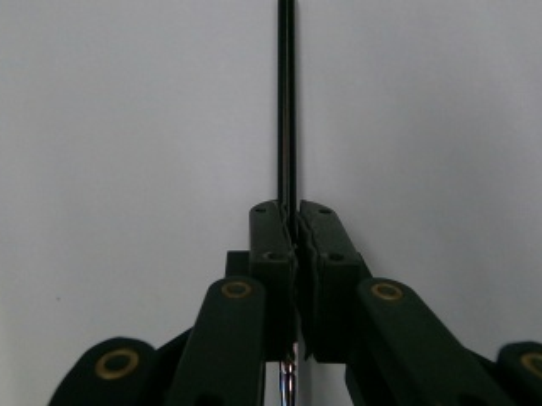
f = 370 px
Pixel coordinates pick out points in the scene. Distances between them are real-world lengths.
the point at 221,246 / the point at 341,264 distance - 5.0 centimeters
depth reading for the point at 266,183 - 11.3 centimeters
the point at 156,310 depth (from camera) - 11.1 centimeters
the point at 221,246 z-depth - 11.4 centimeters
